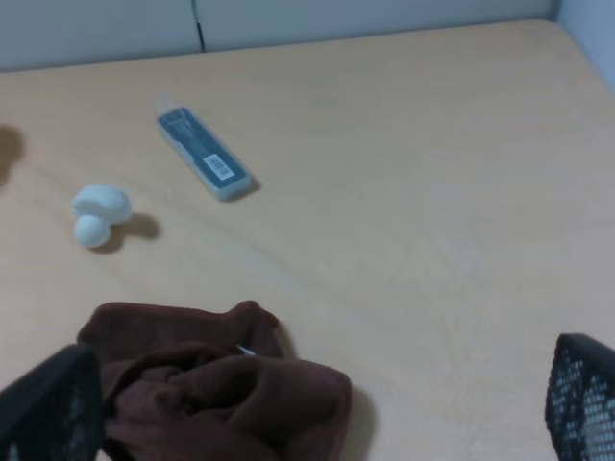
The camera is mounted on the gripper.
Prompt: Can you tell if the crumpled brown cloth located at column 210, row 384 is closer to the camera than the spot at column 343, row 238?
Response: Yes

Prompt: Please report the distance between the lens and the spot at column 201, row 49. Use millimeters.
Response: 631 millimeters

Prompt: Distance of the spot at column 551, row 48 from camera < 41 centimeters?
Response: No

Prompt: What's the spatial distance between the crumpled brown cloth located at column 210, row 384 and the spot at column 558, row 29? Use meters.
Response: 0.512 meters

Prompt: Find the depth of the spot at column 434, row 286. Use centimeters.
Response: 41.9 centimeters

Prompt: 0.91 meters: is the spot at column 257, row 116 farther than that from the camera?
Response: No

